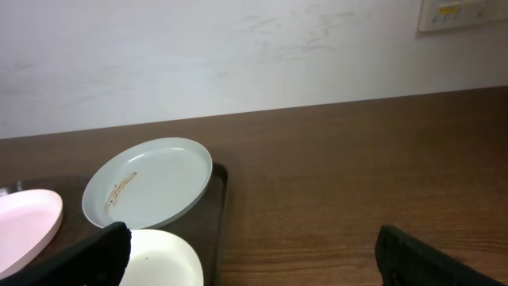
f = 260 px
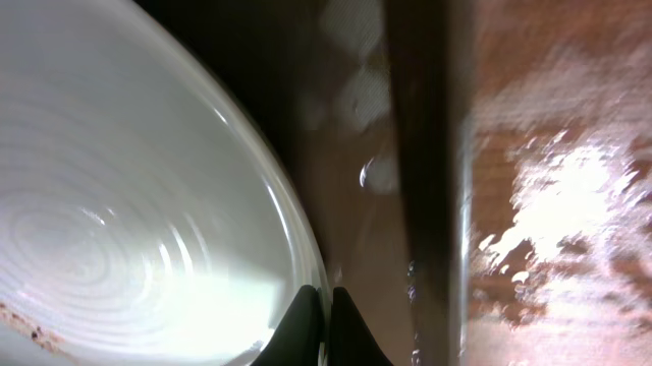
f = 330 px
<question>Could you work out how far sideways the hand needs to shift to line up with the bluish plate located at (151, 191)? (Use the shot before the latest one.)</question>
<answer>15.4 centimetres to the left</answer>
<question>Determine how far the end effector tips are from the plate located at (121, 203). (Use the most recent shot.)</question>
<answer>7.0 centimetres</answer>
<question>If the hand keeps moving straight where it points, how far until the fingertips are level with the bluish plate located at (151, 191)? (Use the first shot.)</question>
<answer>25.1 centimetres</answer>
